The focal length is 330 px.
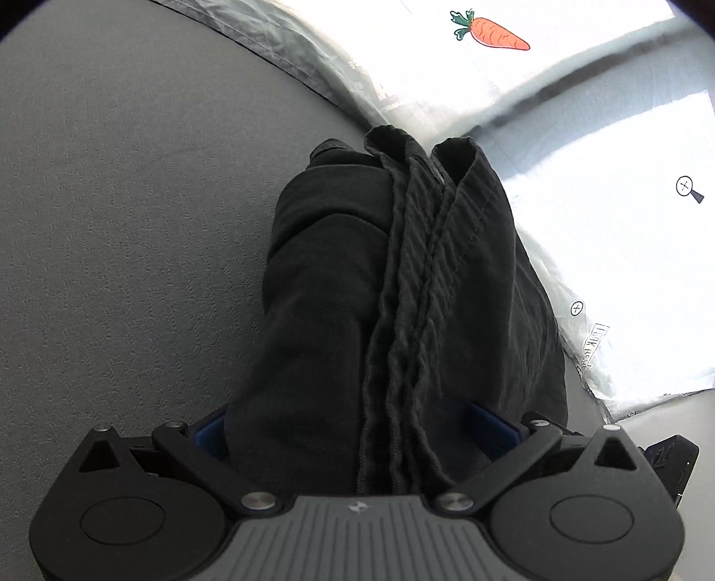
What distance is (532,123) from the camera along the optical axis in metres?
0.275

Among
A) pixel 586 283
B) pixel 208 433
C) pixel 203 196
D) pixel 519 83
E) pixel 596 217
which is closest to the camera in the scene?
pixel 208 433

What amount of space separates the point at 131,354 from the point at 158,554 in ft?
0.340

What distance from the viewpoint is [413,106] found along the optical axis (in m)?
0.308

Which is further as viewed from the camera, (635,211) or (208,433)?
(635,211)

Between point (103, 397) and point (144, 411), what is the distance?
1.9cm

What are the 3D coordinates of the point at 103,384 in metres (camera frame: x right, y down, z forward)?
(-0.104, 0.026, 0.105)

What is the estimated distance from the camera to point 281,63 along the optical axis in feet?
0.800

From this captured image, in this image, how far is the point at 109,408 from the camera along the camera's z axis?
104mm

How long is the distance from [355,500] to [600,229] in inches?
18.81

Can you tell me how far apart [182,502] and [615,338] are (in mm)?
754

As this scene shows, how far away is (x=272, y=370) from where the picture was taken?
0.096 metres

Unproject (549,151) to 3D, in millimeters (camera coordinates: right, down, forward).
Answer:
(215, -192, 296)

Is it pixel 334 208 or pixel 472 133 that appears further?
pixel 472 133

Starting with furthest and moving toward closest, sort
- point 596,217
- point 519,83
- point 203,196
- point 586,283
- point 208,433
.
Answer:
point 586,283 > point 596,217 > point 519,83 > point 203,196 > point 208,433

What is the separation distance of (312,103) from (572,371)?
22.70 inches

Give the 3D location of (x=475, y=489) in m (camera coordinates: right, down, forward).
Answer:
(0.025, 0.036, 0.062)

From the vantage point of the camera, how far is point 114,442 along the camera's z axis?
0.071 meters

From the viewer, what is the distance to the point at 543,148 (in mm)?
296

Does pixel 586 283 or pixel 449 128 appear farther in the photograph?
pixel 586 283

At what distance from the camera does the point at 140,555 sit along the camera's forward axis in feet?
0.121

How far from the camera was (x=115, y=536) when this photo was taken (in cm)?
3.9

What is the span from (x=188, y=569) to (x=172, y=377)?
0.106 m
